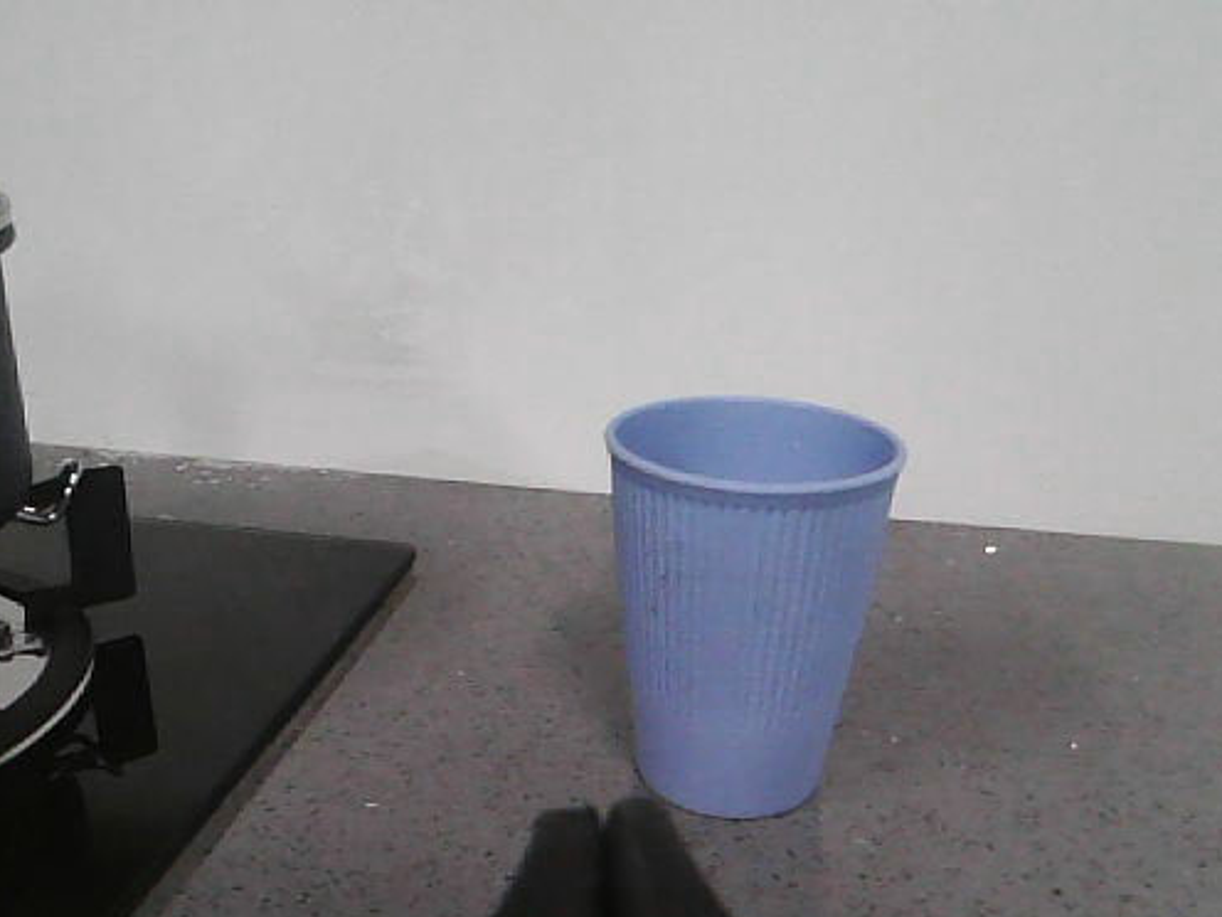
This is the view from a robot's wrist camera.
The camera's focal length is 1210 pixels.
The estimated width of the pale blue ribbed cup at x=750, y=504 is 66 mm.
